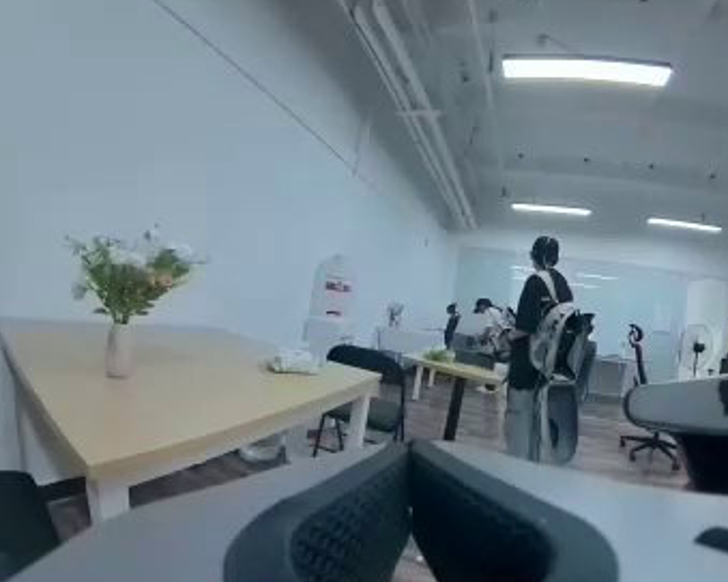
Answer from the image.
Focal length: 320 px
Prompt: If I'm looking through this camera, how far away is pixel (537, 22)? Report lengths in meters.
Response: Estimated at 1.89 meters.

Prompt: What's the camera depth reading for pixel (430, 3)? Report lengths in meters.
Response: Somewhere near 2.08 meters.

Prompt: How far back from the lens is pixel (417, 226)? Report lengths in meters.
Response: Looks like 4.29 meters.

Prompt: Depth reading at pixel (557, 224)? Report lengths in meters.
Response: 4.79 meters.

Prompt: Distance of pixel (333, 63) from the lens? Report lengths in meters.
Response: I'd estimate 2.20 meters.

